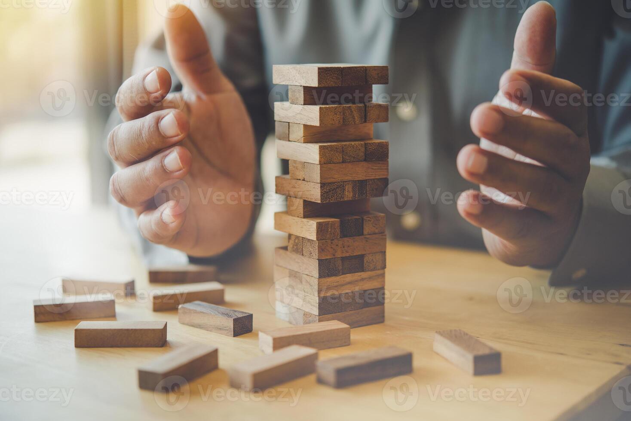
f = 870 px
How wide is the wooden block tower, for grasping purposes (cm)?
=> 6.0 cm
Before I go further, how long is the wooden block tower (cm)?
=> 14.3 cm
